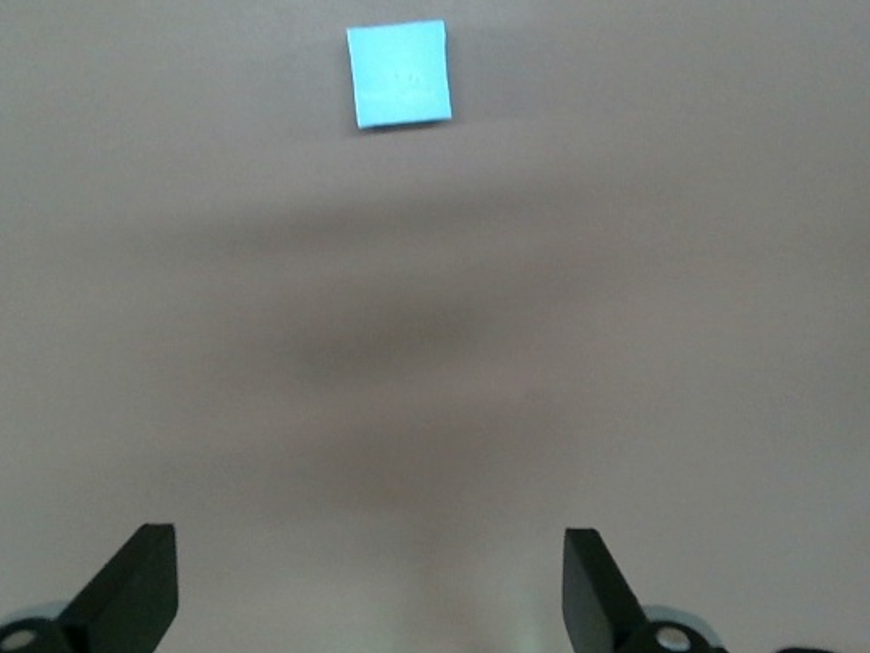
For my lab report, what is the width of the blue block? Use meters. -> The blue block: about 0.065 meters.
